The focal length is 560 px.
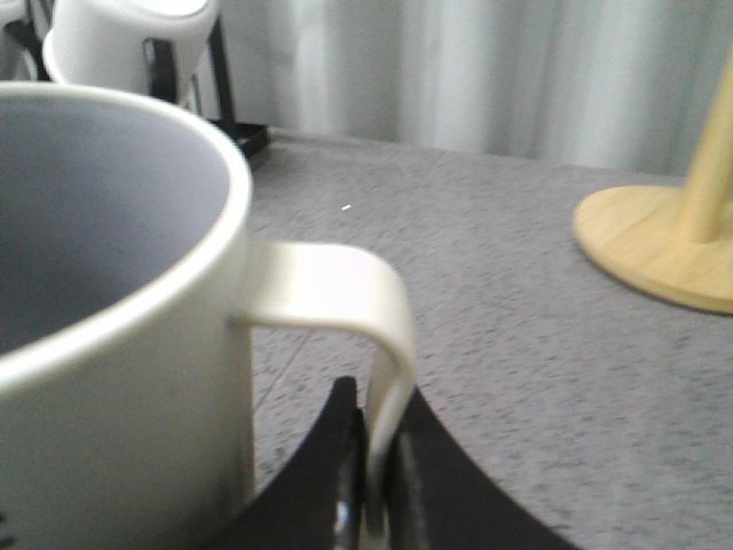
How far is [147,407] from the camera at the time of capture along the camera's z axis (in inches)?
2.58

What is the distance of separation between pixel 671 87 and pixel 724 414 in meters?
0.295

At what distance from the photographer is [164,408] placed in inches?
2.69

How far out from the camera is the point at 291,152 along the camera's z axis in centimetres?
47.0

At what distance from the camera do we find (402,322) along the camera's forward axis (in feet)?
0.269

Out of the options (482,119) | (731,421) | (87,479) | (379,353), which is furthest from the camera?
(482,119)

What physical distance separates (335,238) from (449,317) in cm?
9.9

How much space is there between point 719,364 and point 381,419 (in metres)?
0.225

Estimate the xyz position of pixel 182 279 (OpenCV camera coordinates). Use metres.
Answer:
(-0.020, 0.002, 0.063)

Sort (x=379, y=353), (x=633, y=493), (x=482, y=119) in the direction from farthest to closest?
(x=482, y=119), (x=633, y=493), (x=379, y=353)

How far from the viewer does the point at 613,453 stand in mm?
208

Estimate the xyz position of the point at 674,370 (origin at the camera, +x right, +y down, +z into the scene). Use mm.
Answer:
(135, 47, 247)

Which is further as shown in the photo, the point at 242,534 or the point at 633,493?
the point at 633,493

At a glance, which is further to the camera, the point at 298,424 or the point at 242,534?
the point at 298,424

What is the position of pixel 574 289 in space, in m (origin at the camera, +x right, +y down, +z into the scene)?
(0.112, 0.015, 0.301)

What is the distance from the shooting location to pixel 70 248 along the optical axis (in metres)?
0.113

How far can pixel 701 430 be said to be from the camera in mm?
218

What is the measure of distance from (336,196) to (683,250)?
0.215 meters

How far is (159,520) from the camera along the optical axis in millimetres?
80

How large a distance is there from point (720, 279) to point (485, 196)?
0.156 meters

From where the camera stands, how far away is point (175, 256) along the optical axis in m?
0.108

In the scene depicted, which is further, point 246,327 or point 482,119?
point 482,119

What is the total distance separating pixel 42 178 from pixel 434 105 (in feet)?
1.446
